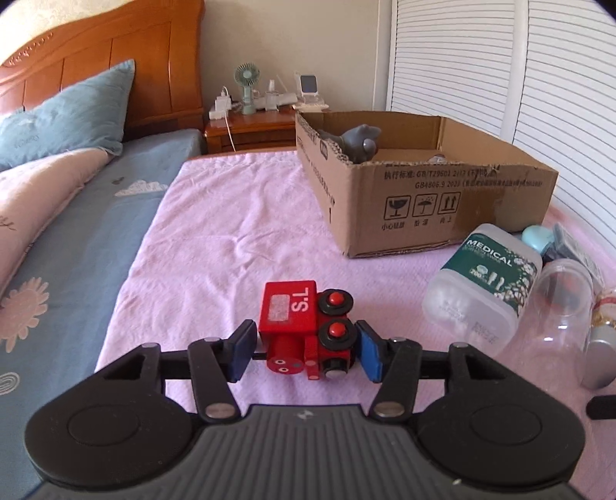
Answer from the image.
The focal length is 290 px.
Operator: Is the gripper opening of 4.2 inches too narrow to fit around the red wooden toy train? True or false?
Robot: false
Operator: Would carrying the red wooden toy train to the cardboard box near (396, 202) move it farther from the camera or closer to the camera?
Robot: farther
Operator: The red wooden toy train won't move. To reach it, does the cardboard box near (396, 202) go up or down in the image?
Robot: down
